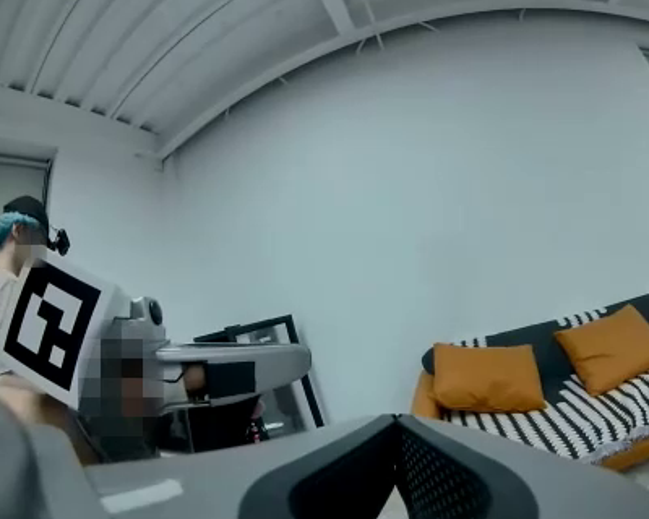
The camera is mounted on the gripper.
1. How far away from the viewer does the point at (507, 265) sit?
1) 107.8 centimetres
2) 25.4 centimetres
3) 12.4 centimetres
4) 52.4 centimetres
1) 107.8 centimetres
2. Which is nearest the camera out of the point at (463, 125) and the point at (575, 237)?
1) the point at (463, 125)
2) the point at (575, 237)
2) the point at (575, 237)
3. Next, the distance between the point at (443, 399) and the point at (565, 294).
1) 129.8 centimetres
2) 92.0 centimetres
2) 92.0 centimetres
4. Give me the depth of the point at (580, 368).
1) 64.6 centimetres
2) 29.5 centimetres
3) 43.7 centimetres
1) 64.6 centimetres
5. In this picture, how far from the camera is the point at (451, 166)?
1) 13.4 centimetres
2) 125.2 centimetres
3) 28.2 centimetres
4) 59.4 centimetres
2) 125.2 centimetres
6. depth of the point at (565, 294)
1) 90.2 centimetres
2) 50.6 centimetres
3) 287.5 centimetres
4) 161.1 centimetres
1) 90.2 centimetres
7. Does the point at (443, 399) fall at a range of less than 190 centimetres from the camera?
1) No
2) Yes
2) Yes
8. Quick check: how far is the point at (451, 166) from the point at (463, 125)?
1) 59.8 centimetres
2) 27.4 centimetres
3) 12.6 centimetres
2) 27.4 centimetres
